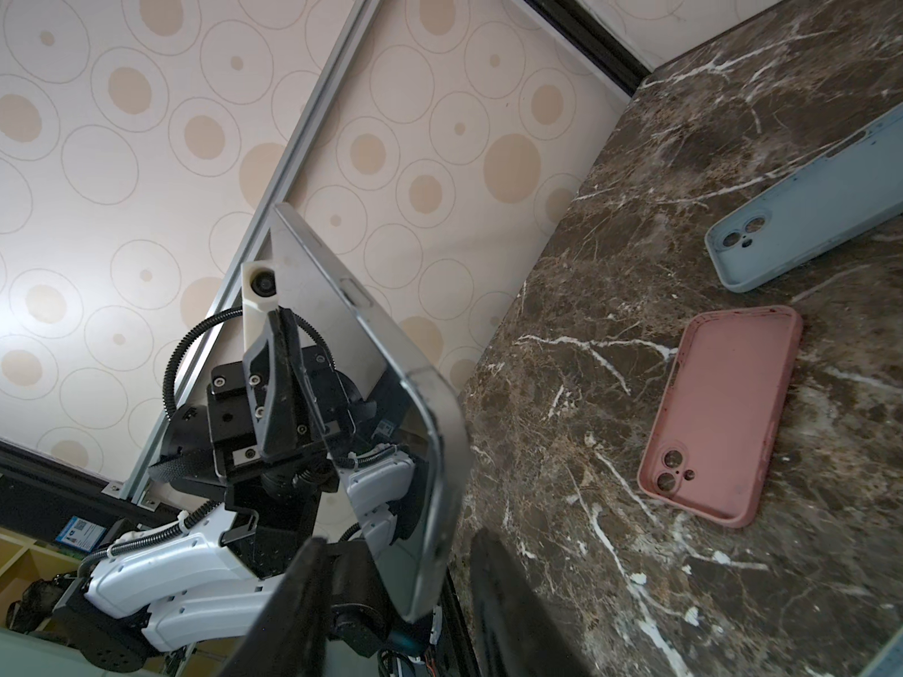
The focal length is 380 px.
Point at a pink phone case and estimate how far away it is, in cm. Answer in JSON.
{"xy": [716, 421], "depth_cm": 27.6}
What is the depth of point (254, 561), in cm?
32.2
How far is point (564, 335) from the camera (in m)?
0.481
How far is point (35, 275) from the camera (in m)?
0.584
